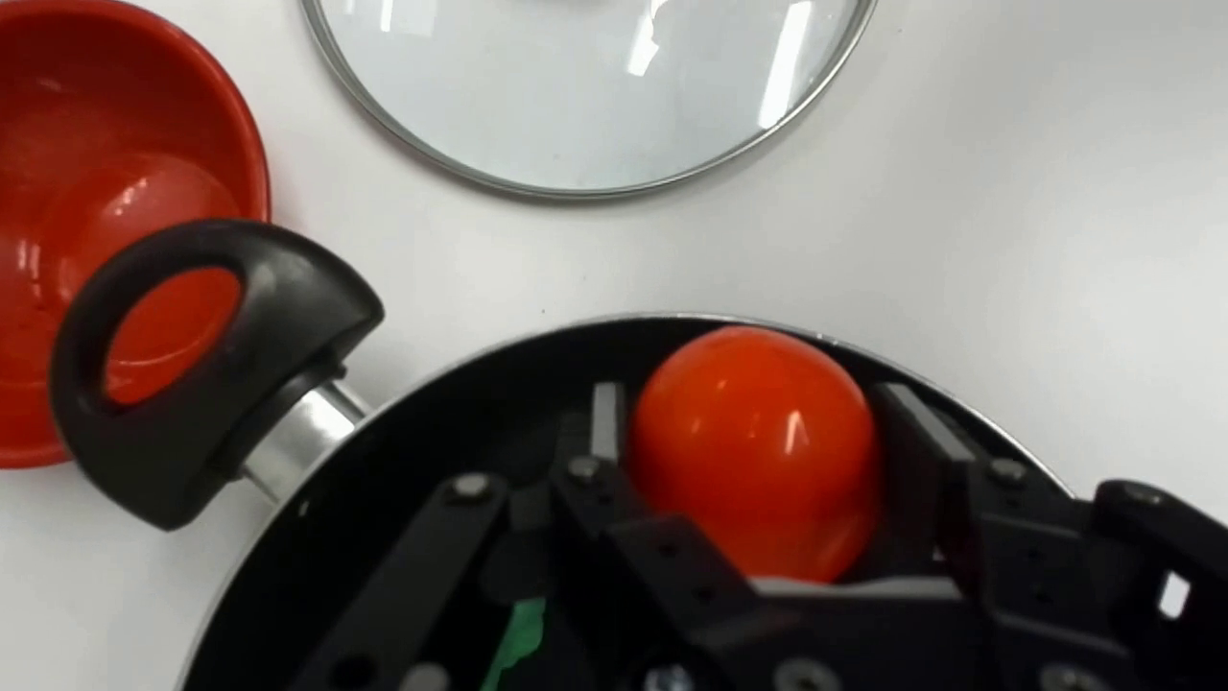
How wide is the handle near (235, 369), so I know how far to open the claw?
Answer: 5.7 cm
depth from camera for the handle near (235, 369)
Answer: 18.0 cm
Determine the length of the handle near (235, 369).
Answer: 8.2 cm
